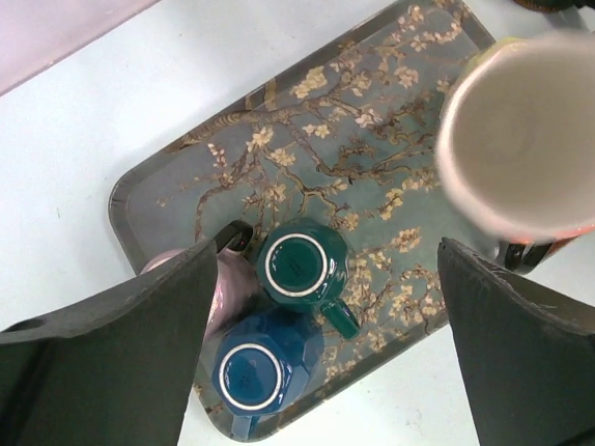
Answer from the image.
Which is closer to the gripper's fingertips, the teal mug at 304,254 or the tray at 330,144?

teal mug

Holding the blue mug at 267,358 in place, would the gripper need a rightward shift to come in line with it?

No.

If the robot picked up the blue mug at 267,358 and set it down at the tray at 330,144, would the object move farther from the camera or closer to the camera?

farther

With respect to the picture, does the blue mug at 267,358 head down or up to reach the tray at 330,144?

up

